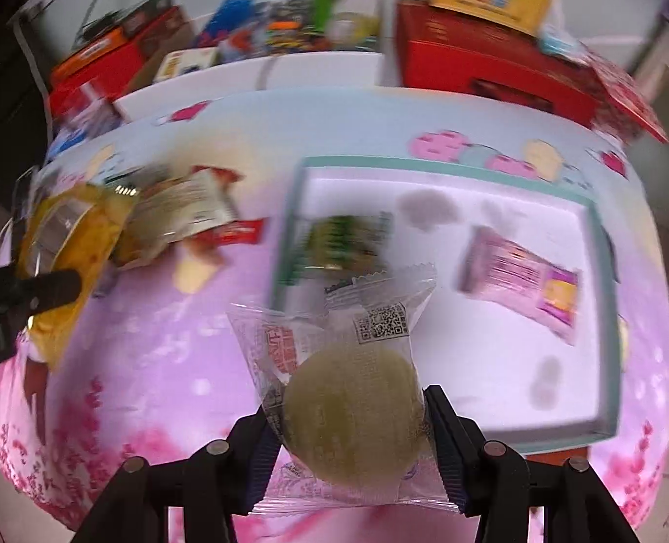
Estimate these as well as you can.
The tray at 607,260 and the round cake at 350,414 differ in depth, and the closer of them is the round cake.
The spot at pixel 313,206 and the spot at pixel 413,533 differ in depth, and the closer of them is the spot at pixel 413,533.
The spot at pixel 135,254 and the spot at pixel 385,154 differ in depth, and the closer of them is the spot at pixel 135,254.
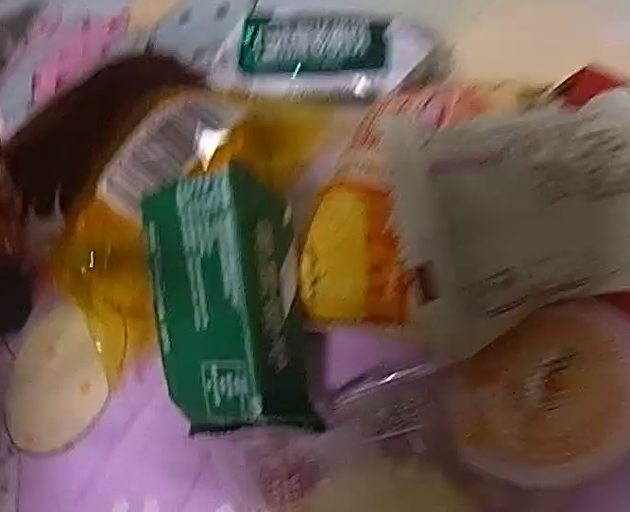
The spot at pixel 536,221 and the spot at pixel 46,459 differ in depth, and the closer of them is the spot at pixel 536,221.
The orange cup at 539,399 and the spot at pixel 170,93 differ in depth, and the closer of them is the orange cup at 539,399.
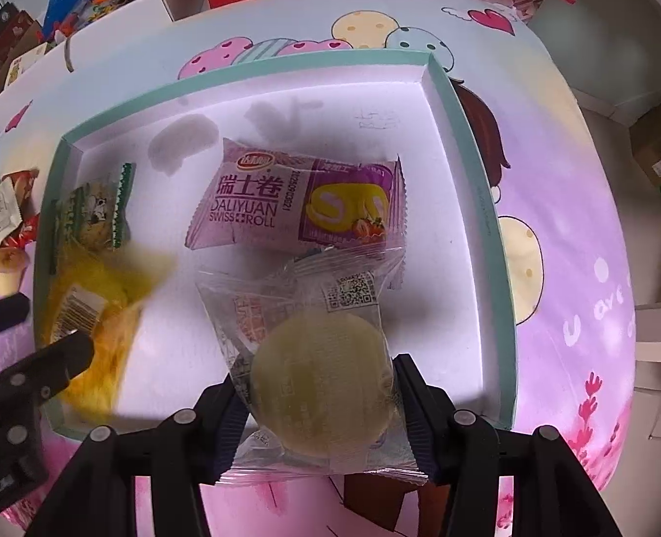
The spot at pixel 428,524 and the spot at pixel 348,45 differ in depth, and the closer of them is the spot at pixel 428,524.
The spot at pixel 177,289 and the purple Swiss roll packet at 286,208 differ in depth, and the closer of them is the purple Swiss roll packet at 286,208.
